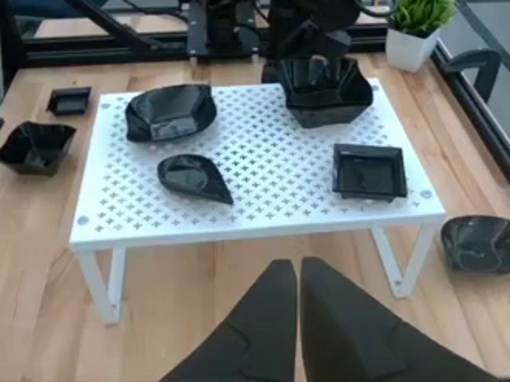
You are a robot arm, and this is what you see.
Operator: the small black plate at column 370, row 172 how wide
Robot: 0.061 m.
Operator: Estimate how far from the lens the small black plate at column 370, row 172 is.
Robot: 0.441 m.
